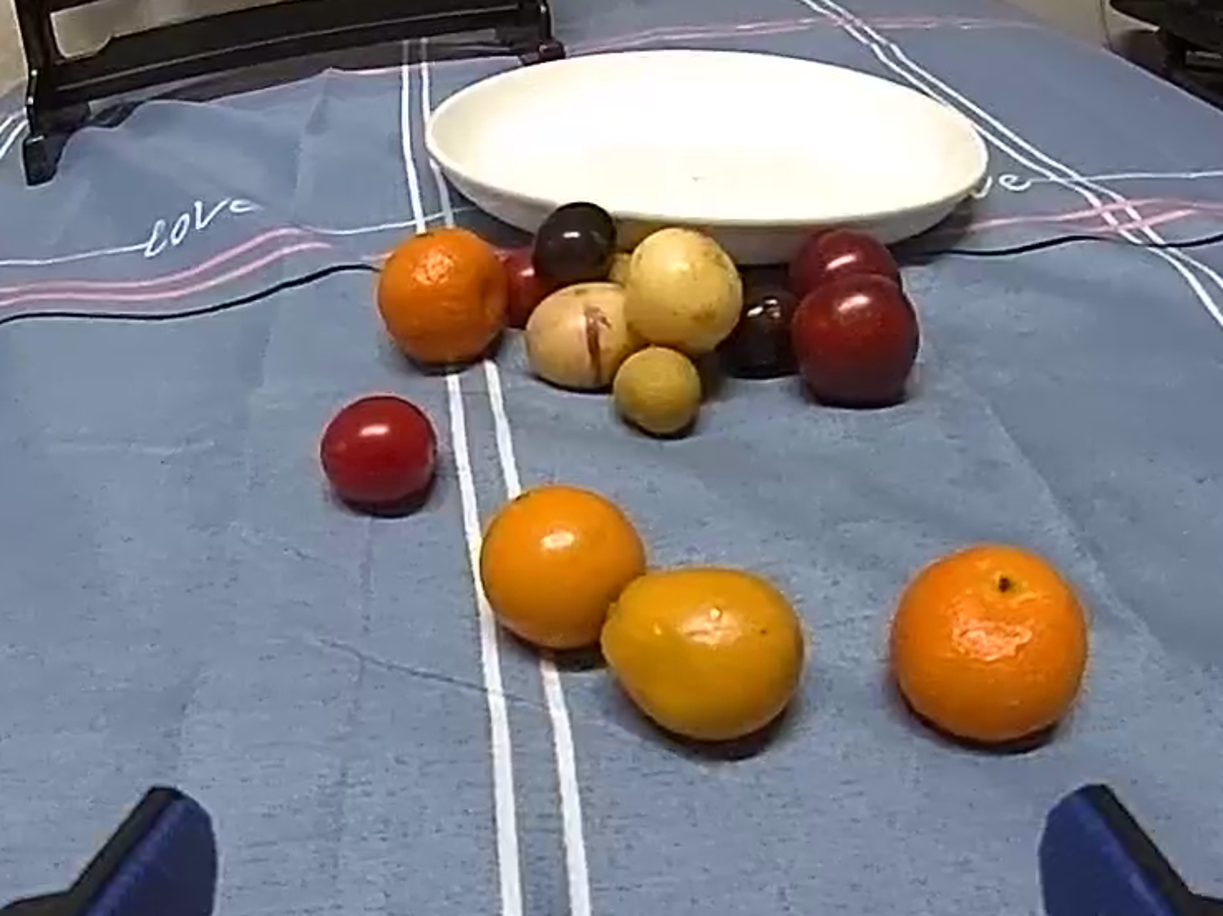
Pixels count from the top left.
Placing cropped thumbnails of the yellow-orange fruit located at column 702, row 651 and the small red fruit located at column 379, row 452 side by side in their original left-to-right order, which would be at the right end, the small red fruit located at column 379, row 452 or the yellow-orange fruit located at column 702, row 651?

the yellow-orange fruit

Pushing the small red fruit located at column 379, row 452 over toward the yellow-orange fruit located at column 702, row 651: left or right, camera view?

right

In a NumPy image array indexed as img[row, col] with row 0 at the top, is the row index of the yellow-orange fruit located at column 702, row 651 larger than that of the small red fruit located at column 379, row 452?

yes

